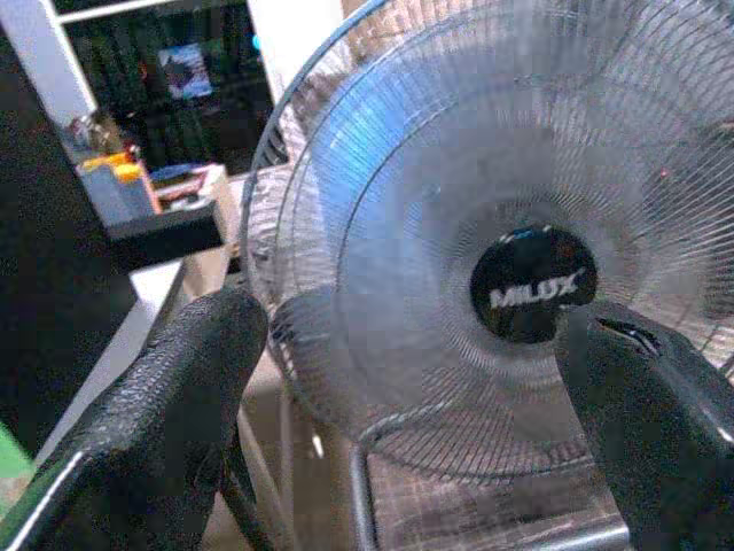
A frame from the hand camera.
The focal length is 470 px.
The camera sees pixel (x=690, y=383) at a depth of 7 cm.
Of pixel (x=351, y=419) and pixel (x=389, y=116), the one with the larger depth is pixel (x=351, y=419).
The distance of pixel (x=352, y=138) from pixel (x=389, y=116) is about 2 cm.
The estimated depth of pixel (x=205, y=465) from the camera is 7 cm.
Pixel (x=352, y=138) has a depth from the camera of 25 cm.
